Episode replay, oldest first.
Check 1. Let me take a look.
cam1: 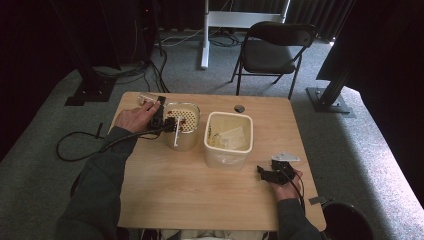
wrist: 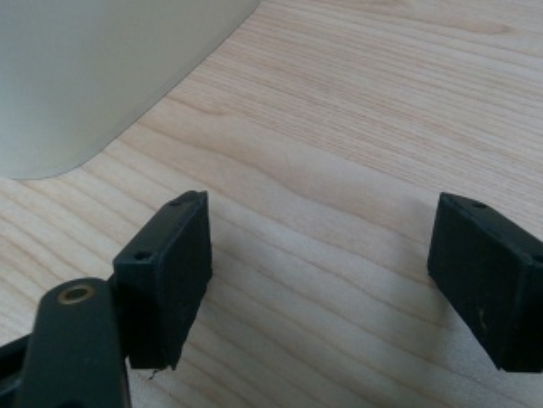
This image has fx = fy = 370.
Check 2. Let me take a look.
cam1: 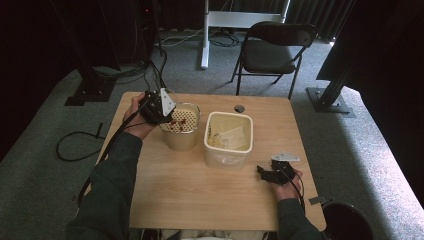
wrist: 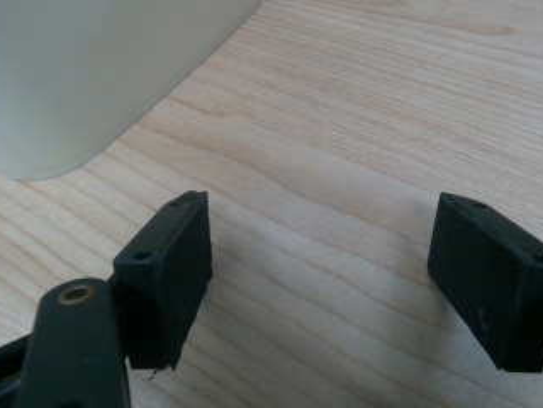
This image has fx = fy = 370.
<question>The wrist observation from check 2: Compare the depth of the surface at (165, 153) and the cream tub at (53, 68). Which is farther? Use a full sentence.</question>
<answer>Of the surface at (165, 153) and the cream tub at (53, 68), the one sitting further away is the surface at (165, 153).</answer>
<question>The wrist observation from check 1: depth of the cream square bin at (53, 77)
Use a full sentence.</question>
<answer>In camera coordinates, the cream square bin at (53, 77) has a depth of 10.3 cm.</answer>
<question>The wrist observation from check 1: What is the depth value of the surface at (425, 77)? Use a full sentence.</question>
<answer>In camera coordinates, the surface at (425, 77) has a depth of 14.2 cm.</answer>
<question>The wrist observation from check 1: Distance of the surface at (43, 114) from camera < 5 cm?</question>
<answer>nope</answer>
